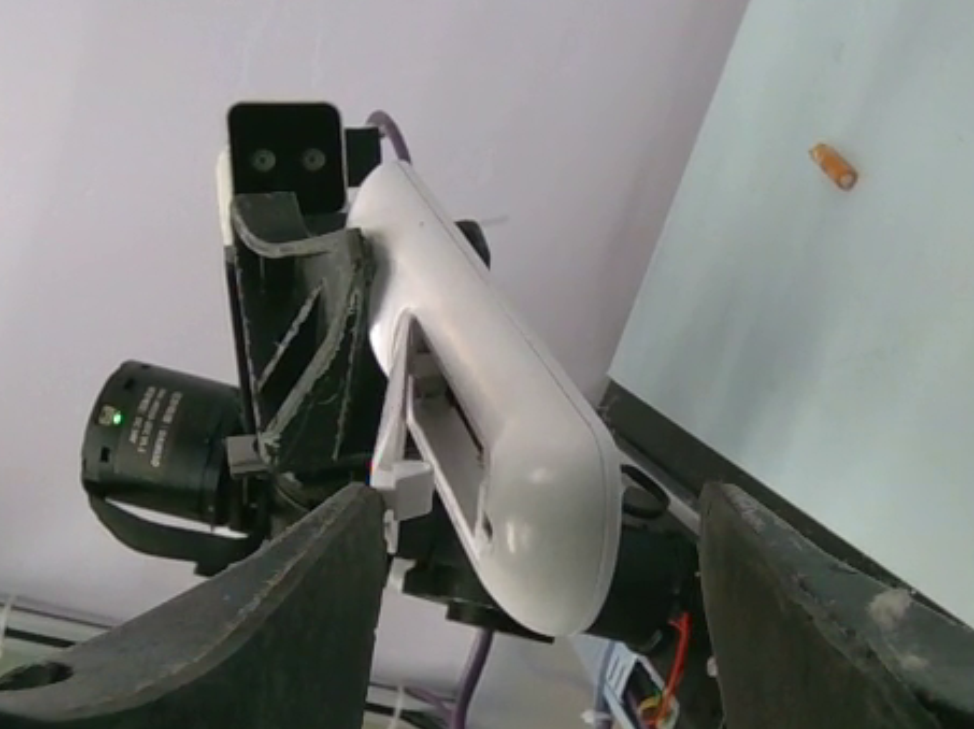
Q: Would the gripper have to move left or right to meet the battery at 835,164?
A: right
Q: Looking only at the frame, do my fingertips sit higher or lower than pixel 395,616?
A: higher
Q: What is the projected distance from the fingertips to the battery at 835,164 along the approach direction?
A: 32.2 cm
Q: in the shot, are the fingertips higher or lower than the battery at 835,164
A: lower
